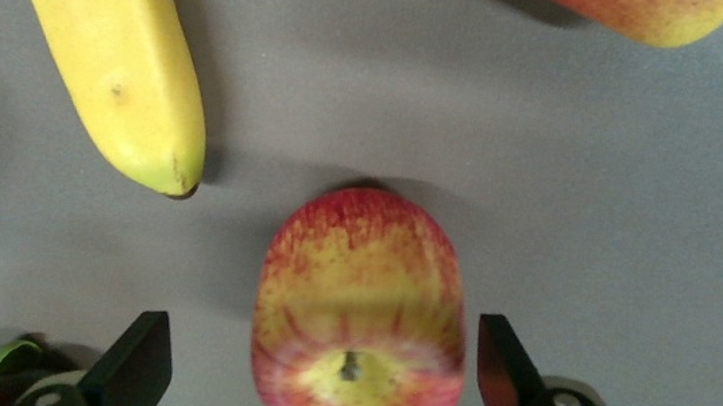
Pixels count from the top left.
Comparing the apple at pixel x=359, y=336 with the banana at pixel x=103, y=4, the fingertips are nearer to the apple.
